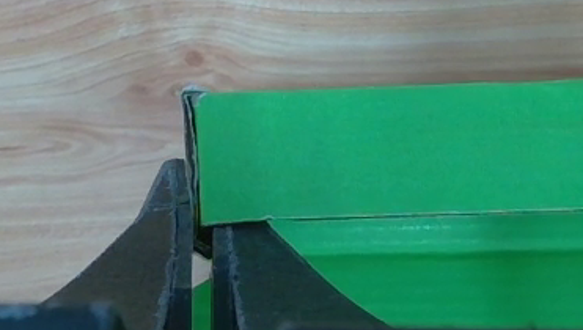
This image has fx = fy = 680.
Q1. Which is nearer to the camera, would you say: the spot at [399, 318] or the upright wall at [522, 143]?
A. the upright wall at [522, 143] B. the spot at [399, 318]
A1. A

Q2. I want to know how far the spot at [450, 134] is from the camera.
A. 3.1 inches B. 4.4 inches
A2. B

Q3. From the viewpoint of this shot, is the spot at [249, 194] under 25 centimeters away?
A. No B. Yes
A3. B

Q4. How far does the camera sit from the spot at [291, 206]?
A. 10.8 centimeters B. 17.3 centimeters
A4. A

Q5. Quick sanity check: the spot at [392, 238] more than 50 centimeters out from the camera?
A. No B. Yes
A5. A

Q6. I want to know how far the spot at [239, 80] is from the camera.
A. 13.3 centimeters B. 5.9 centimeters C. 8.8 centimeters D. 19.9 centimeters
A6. D

